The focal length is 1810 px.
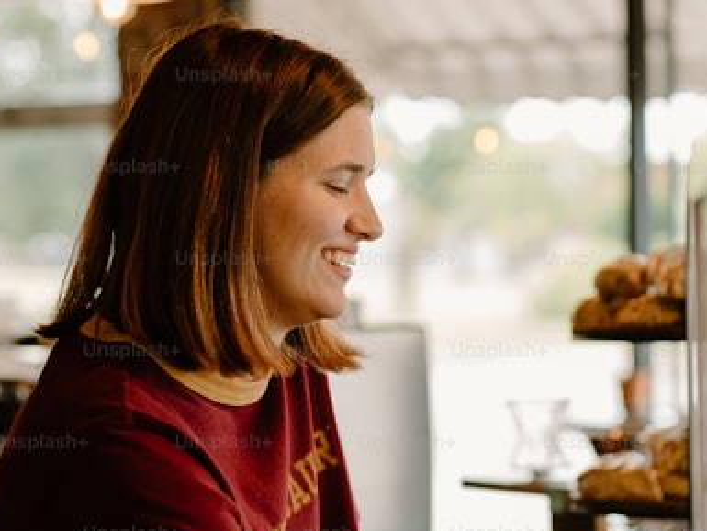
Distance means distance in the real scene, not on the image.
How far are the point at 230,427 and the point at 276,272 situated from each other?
14 cm

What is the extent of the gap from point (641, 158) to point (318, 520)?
3653 mm

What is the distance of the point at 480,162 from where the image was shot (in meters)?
5.93

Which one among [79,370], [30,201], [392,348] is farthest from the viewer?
[30,201]

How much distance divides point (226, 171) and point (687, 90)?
3747 mm

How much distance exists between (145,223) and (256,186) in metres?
0.10

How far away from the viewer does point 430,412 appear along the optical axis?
357 centimetres

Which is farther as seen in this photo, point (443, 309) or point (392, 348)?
point (443, 309)

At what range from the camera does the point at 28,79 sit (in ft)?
21.9

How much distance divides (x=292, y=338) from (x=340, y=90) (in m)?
0.30

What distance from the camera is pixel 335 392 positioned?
3.25 meters

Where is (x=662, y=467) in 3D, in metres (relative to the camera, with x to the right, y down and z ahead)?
(0.42, 0.27, 2.46)

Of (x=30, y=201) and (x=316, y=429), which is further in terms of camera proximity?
(x=30, y=201)

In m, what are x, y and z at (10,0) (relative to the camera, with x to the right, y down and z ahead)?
(-1.28, -0.99, 6.72)

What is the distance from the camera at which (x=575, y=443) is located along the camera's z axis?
342 cm

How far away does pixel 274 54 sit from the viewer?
1628 millimetres

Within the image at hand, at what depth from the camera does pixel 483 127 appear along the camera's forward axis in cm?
584

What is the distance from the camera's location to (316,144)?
1617mm

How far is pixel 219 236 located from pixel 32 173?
5306 mm

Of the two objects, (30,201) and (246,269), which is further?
(30,201)

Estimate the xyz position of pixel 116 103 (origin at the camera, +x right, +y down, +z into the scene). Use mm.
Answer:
(-843, -575, 6422)

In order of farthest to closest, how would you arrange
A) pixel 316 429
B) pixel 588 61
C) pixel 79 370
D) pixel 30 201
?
pixel 30 201 → pixel 588 61 → pixel 316 429 → pixel 79 370

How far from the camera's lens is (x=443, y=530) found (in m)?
5.95
